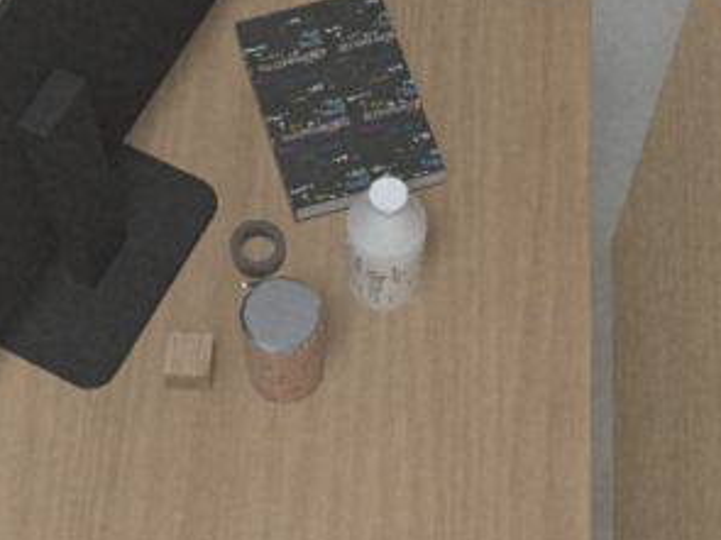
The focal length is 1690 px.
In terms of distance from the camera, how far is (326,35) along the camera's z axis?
1549mm

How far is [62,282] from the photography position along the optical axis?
1461 millimetres

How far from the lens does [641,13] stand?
2.305 metres

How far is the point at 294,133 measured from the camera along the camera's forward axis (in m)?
1.506

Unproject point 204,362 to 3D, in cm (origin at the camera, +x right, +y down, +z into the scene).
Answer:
(-13.0, 7.7, 140.0)

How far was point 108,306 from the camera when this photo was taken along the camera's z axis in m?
1.451

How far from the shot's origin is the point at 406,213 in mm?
1350

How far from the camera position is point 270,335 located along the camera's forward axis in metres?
1.321

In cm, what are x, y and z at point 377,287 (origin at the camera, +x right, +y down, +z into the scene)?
(1.4, 1.4, 141.8)

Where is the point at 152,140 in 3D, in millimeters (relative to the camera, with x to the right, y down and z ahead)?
(-190, -118, 1531)

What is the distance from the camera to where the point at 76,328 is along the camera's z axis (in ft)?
4.733

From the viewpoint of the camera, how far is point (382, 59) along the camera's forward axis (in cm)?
153.9
